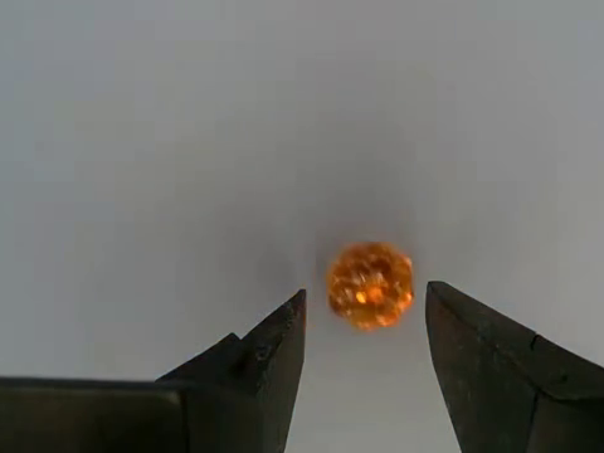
Question: Distance of the small glittery orange ball at (371, 286) from camera < 200 millimeters?
Answer: Yes.

Question: Give me the range from the camera to the surface at (486, 100). Report lengths in millimetres.
Answer: 112 millimeters, roughly.

Question: I want to know how far the surface at (205, 131) is from the camera. Report lengths in millimetres.
Answer: The camera is 108 millimeters from the surface at (205, 131).

Question: what is distance of the surface at (346, 246) to the camera
Report lengths in millimetres.
Answer: I'd say 117 millimeters.

Question: How much distance separates the camera from the surface at (154, 370) (millimetres)?
Answer: Approximately 120 millimeters.

Question: If you stretched a string from the surface at (249, 185) straight to the small glittery orange ball at (371, 286), how long would it be (millimetres)?
Answer: 43 millimeters or so.

Question: Determine whether the surface at (140, 110) is located at a distance greater than 50 millimeters from the camera.
Answer: Yes.

Question: Please tell me the depth of the surface at (249, 185) as seen from the camera. Report lengths in millimetres.
Answer: Its depth is about 112 millimeters.

